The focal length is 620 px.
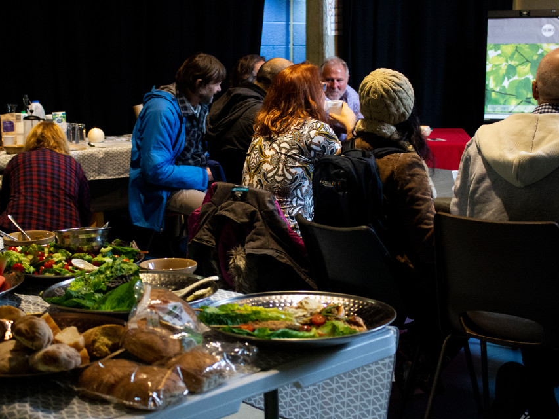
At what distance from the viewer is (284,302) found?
1274mm

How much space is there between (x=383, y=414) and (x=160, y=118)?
2467 mm

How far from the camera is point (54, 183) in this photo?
3260mm

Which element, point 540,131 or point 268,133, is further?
point 268,133

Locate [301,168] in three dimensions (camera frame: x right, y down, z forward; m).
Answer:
(0.09, -0.17, 2.62)

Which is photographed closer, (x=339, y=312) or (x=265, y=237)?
(x=339, y=312)

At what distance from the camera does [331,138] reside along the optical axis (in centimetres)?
264

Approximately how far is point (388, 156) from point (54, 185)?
6.31ft

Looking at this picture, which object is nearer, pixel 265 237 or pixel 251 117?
pixel 265 237

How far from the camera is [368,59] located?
22.4ft

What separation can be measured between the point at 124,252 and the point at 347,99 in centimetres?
372

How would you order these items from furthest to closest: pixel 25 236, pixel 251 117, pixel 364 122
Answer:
pixel 251 117
pixel 364 122
pixel 25 236

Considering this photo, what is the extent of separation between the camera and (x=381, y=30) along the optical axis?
6.89 meters

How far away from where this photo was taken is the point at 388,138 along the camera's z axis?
227 cm

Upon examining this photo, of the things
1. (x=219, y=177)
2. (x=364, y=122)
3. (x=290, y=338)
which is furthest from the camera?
(x=219, y=177)

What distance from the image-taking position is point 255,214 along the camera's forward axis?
2253 millimetres

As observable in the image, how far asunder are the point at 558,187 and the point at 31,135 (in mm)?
2667

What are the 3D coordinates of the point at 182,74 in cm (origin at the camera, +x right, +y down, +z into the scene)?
(-59, -82, 375)

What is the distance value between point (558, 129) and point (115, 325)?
4.74 feet

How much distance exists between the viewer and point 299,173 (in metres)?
2.62

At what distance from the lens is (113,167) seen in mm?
4187

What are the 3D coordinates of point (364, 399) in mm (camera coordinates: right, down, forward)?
(218, 487, 1589)

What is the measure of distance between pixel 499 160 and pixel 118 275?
1211 mm
